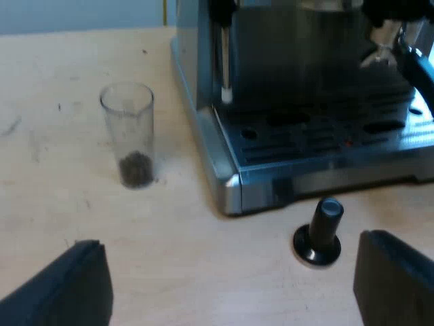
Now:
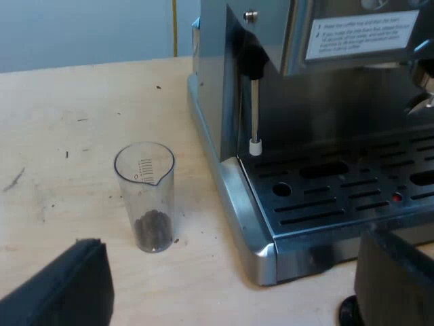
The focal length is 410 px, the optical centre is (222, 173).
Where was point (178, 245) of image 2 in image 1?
[158, 184]
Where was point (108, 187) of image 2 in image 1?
[96, 135]
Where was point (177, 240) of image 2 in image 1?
[157, 180]
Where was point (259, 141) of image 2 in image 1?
[230, 88]
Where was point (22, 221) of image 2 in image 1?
[19, 161]
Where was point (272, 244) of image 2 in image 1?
[238, 175]
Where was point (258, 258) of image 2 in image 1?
[225, 188]
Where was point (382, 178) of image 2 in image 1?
[338, 126]
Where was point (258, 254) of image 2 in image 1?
[226, 185]
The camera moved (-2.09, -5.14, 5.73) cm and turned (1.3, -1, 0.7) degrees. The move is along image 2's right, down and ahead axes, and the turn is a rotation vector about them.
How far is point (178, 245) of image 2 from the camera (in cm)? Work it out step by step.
In image 1: (158, 184)
Lens distortion: small
With the camera's turn undone = (158, 184) rotated by (-1.3, 1, -0.7) degrees = (165, 194)
Shift in y = 194 - 245 = -51 px
Pixels from centre = 194 - 173 = 21 px
Depth = (focal length * move down - pixels from centre * move ahead) / shift = (410 * (-5.14) - 21 * 5.73) / (-51) = (-2107.4 - 120.33) / (-51) = -2227.73 / (-51) = 43.7 cm
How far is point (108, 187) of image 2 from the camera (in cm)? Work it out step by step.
In image 1: (96, 135)
Lens distortion: small
With the camera's turn undone = (96, 135) rotated by (-1.3, 1, -0.7) degrees = (104, 146)
Shift in y = 146 - 187 = -41 px
Pixels from centre = 146 - 173 = -27 px
Depth = (focal length * move down - pixels from centre * move ahead) / shift = (410 * (-5.14) - (-27) * 5.73) / (-41) = (-2107.4 - (-154.71)) / (-41) = -1952.69 / (-41) = 47.6 cm
